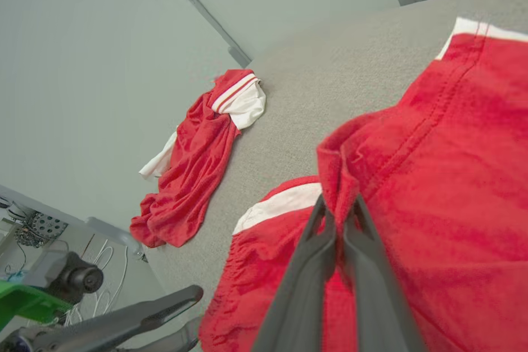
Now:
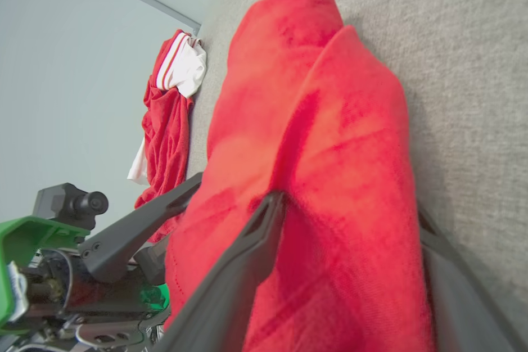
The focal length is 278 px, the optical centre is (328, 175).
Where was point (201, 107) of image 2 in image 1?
[250, 143]
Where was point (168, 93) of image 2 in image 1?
[221, 118]
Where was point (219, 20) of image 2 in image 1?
[285, 74]
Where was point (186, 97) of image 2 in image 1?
[237, 128]
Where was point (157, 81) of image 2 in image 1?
[214, 104]
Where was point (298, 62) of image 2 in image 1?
[401, 185]
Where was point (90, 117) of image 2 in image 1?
[100, 88]
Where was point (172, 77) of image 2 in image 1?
[230, 106]
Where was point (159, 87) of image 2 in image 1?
[213, 109]
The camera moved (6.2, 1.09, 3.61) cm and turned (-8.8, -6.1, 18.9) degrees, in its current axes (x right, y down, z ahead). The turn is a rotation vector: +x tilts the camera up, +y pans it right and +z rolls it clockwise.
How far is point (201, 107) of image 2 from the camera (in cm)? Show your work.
Same point in image 1: (250, 143)
Lens distortion: small
Corrected for the turn = (250, 143) rotated by (8.8, 6.1, -18.9) degrees = (266, 123)
Parallax in x = 266 - 201 = 65 px
Pixels from centre = 266 - 328 = -62 px
Depth = (focal length * move right - pixels from centre * move ahead) / parallax = (278 * 6.2 - (-62) * 3.61) / 65 = (1723.6 - (-223.82)) / 65 = 1947.42 / 65 = 30.0 cm
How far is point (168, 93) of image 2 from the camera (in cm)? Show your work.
Same point in image 1: (221, 118)
Lens distortion: small
Corrected for the turn = (221, 118) rotated by (8.8, 6.1, -18.9) degrees = (231, 109)
Parallax in x = 231 - 168 = 63 px
Pixels from centre = 231 - 328 = -97 px
Depth = (focal length * move right - pixels from centre * move ahead) / parallax = (278 * 6.2 - (-97) * 3.61) / 63 = (1723.6 - (-350.17)) / 63 = 2073.77 / 63 = 32.9 cm
